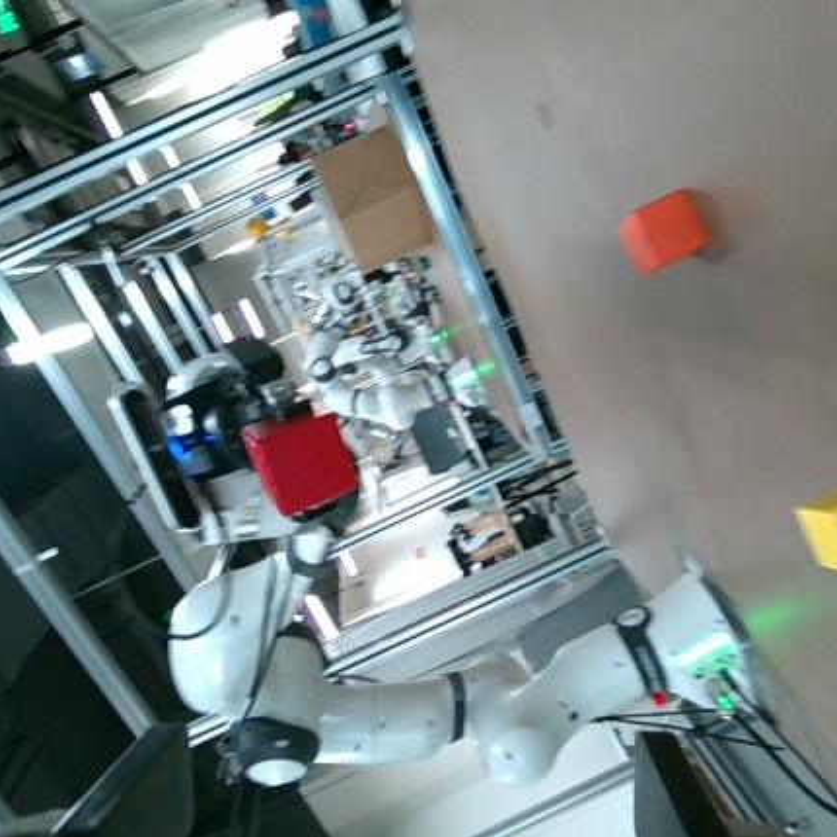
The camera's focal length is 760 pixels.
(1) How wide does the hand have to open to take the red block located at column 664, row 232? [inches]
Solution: 2.5 in
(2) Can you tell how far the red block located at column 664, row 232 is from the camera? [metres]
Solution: 0.619 m
